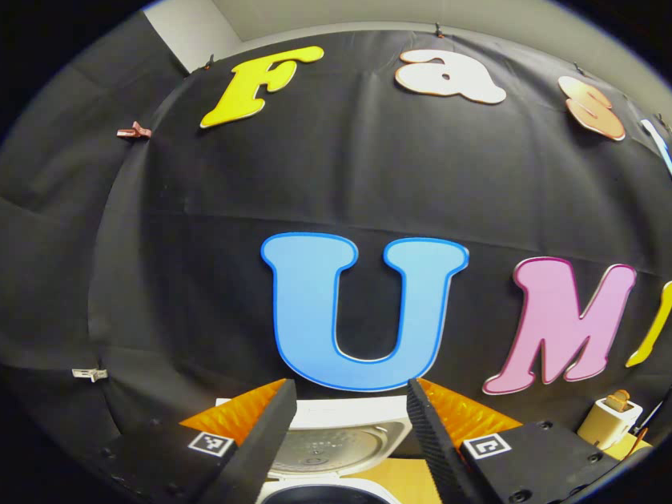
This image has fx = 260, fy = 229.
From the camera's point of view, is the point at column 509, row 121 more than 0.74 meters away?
No.

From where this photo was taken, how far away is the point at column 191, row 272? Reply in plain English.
Estimated at 0.474 meters.

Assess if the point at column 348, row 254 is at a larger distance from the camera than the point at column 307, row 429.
Yes.

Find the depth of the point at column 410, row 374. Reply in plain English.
Around 0.374 meters.

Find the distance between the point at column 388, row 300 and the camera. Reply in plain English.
Roughly 0.388 meters.

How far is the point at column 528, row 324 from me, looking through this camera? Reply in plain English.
The camera is 0.328 meters from the point at column 528, row 324.

